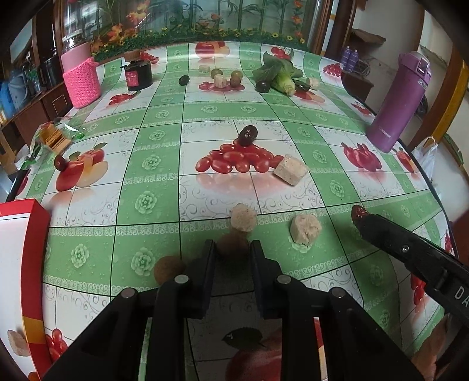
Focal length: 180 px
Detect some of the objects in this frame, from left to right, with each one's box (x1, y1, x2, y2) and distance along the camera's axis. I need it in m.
- black glass jar: [123, 50, 152, 91], 0.254 m
- beige cube: [214, 74, 227, 88], 0.279 m
- beige cube: [230, 203, 257, 232], 0.132 m
- green leafy vegetable: [252, 52, 303, 96], 0.283 m
- beige cube: [273, 154, 308, 186], 0.154 m
- beige cube: [290, 214, 322, 246], 0.128 m

